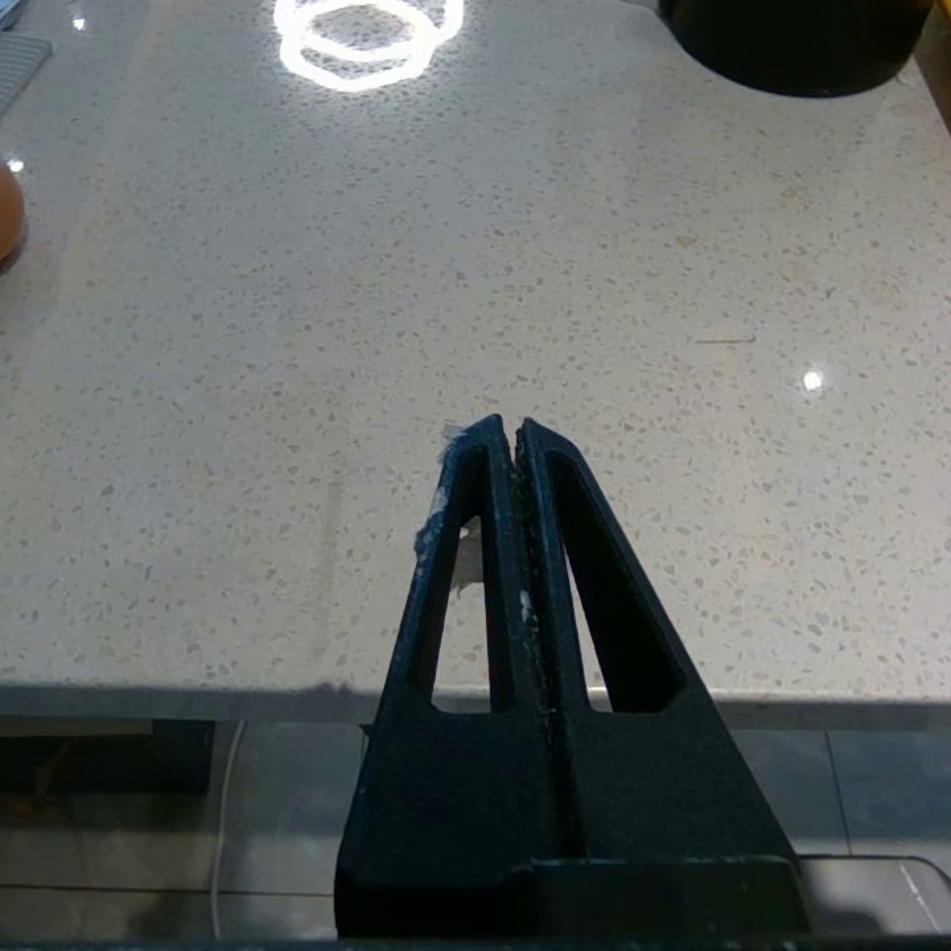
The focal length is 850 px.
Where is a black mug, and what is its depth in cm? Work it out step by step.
Position in the image: (797, 48)
Endpoints: (684, 48), (912, 48)
Apparent span = 912 - 684 = 228 px
Real span ≈ 11.5 cm
Distance from the camera = focal length · real span / apparent span = 850 · 11.5 / 228 = 42.9 cm
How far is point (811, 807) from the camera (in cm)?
105.5
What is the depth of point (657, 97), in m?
0.446
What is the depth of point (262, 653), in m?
0.286
